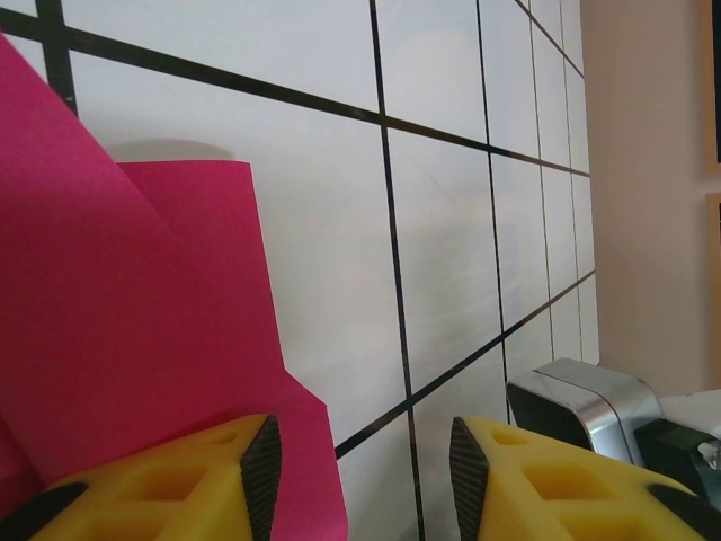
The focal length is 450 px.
Q1. I'm wondering how far the surface at (331, 480) is from the silver housing at (580, 400).
A: 20.2 centimeters B: 11.9 centimeters C: 34.3 centimeters D: 7.0 centimeters
A1. D

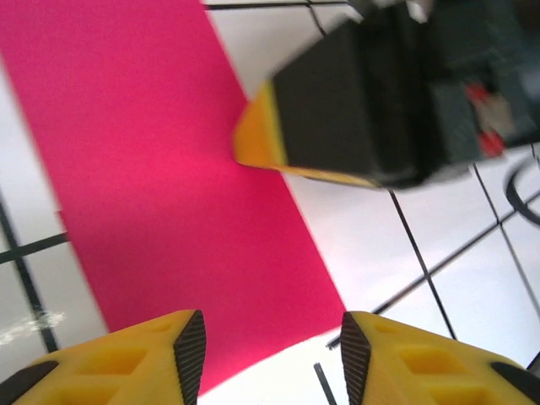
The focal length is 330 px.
Q2. I'm wondering how far the paper at (169, 168) is from the surface at (285, 309).
A: 9.0 centimeters B: 5.5 centimeters C: 3.3 centimeters
A2. A

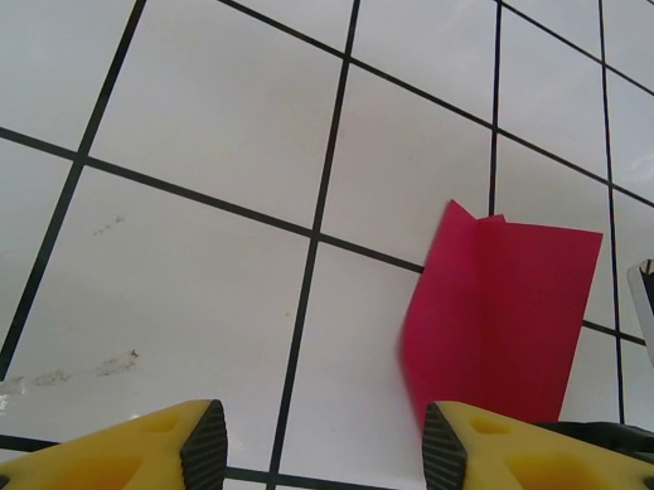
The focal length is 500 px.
Q3. I'm wondering how far the white gridded table at (208, 126) is from the surface at (653, 197).
A: 31.1 centimeters B: 55.1 centimeters
A3. A

